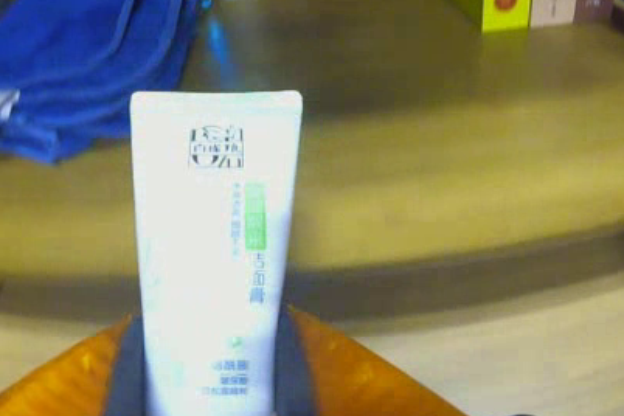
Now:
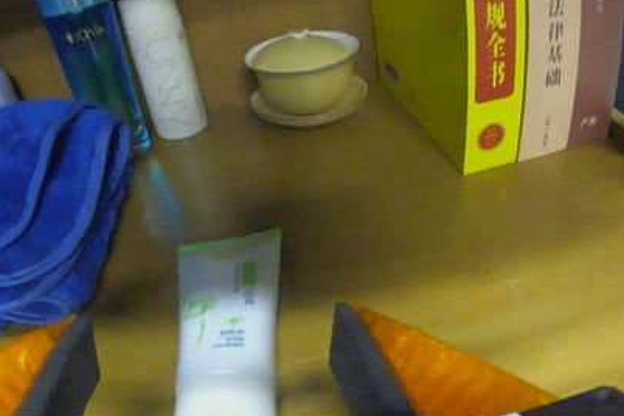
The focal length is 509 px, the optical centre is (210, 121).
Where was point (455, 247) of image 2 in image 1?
[470, 82]
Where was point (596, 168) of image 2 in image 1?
[598, 40]
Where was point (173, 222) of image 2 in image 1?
[226, 68]
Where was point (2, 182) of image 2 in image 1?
[95, 14]
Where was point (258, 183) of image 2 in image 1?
[304, 33]
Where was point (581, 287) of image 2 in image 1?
[574, 123]
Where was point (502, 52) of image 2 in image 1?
out of view
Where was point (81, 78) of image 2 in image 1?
out of view
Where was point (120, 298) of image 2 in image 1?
hidden
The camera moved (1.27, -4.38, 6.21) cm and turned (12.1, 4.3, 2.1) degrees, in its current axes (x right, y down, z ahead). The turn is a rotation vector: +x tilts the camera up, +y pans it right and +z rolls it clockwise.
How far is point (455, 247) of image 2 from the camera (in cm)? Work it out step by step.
Same point in image 1: (470, 82)
Lens distortion: too large to triangulate
Estimated depth ~ 22.6 cm
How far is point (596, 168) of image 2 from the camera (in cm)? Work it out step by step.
Same point in image 1: (598, 40)
Lens distortion: too large to triangulate
Estimated depth ~ 24.3 cm
